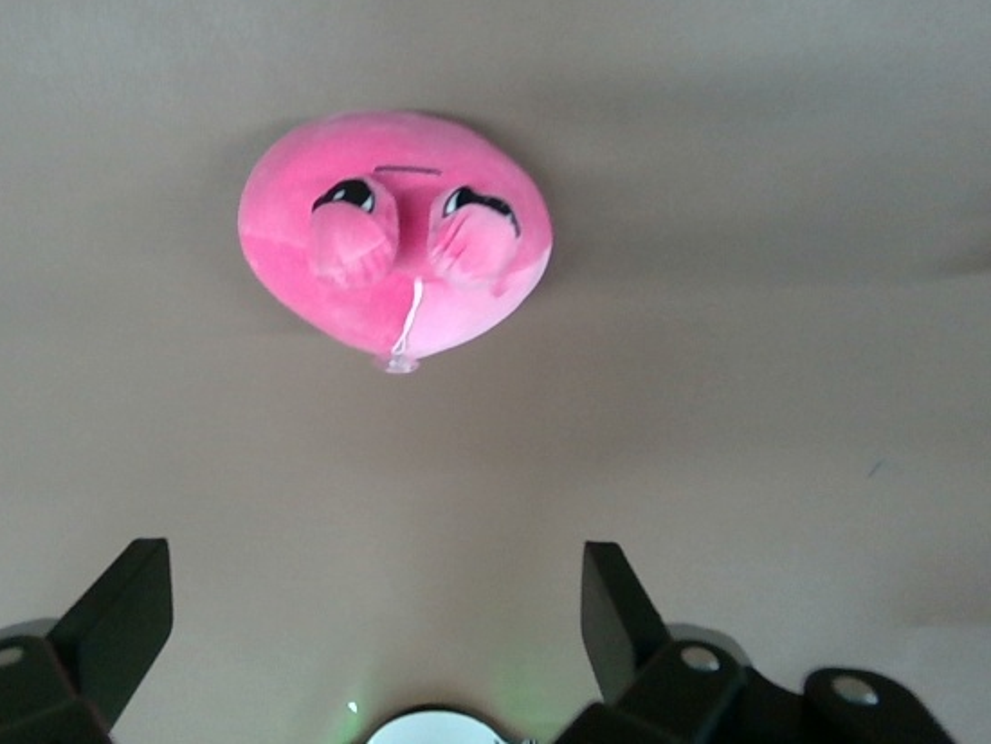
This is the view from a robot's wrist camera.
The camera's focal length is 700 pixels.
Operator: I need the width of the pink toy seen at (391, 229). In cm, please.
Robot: 17.2 centimetres.
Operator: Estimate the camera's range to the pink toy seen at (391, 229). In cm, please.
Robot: 33.1 centimetres.
